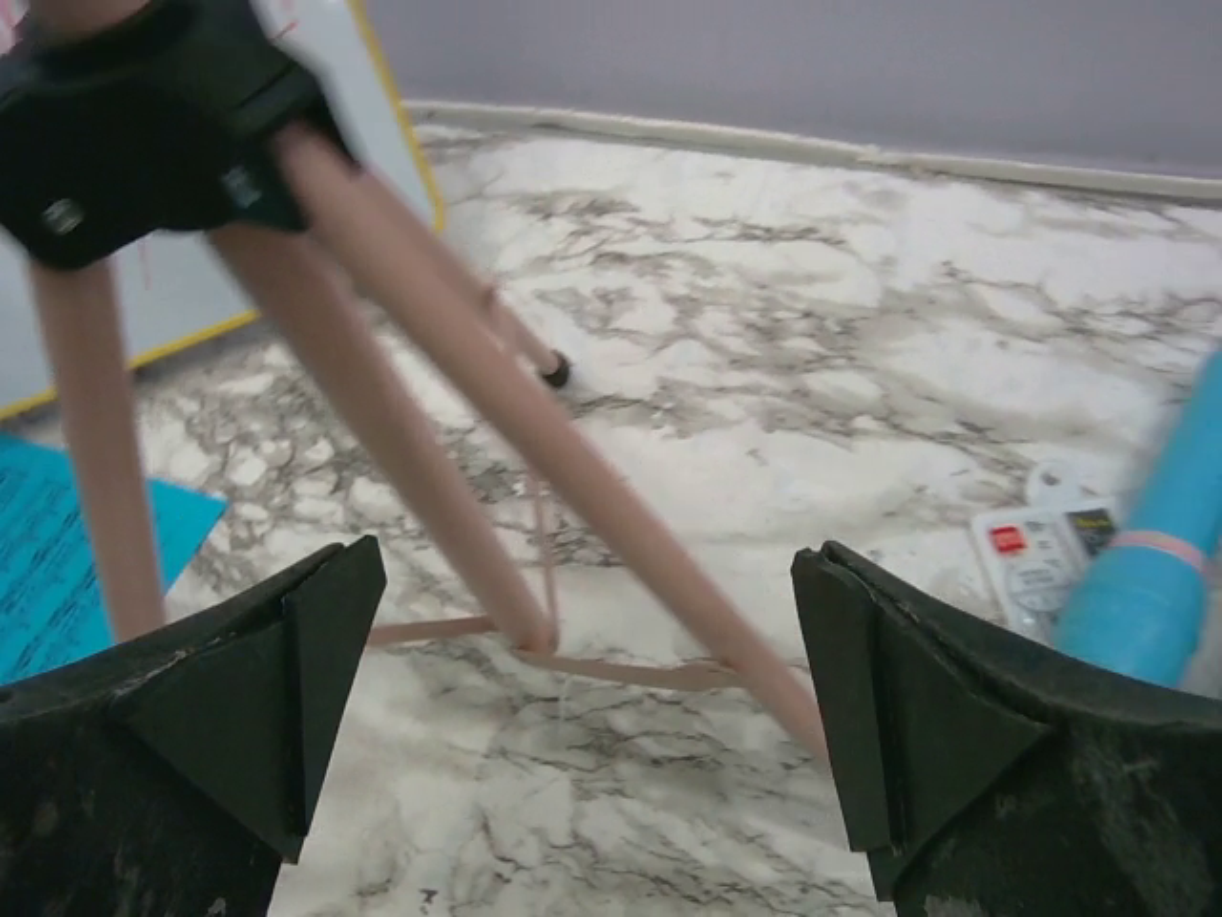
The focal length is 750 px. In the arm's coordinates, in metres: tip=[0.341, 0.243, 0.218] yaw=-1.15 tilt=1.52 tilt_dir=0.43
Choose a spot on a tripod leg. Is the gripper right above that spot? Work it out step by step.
Tripod leg: at (79, 304)
Going straight down, the gripper lands at: (686, 801)
Error right in the picture ≈ -0.082 m
Error up in the picture ≈ 0.029 m
Picture right, in the arm's axes = (cos(yaw), sin(yaw)) = (cos(-1.15), sin(-1.15)) = (0.408, -0.913)
Picture up, in the arm's axes = (-sin(yaw), cos(yaw)) = (0.913, 0.408)
Move = error right * picture right + error up * picture up = -0.082 * (0.408, -0.913) + 0.029 * (0.913, 0.408) = (-0.007, 0.087) m
Goal = tip + move = (0.341, 0.243) + (-0.007, 0.087) = (0.334, 0.330) m
Distance to move = sqrt((-0.007)^2 + 0.087^2) = 0.087 m
Lined up (within 0.02 m)? 0.087 >= 0.02, so no
